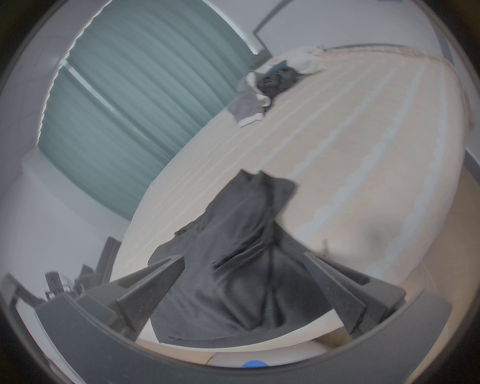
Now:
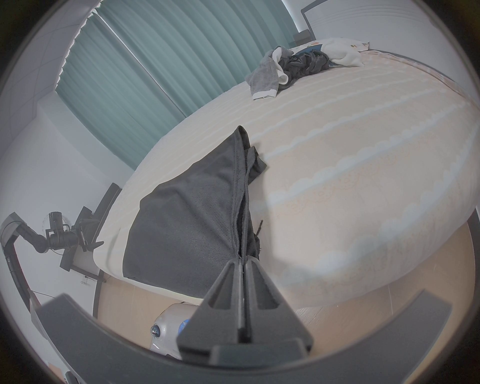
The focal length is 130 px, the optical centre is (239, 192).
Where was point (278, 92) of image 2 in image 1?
[264, 114]
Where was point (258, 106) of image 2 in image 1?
[250, 132]
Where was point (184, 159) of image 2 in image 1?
[189, 201]
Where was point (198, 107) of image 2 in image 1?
[180, 147]
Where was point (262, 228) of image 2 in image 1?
[325, 247]
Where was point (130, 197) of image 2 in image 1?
[135, 250]
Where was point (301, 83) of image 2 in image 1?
[280, 100]
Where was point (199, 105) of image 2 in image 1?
[180, 144]
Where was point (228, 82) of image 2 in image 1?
[203, 117]
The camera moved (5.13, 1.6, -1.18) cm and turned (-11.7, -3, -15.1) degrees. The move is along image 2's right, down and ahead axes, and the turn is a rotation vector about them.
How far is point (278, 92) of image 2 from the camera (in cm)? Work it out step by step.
Match in image 1: (264, 114)
Lens distortion: too large to triangulate
Depth ≈ 33.4 cm
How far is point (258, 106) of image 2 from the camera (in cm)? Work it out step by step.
Match in image 1: (250, 132)
Lens distortion: too large to triangulate
Depth ≈ 32.9 cm
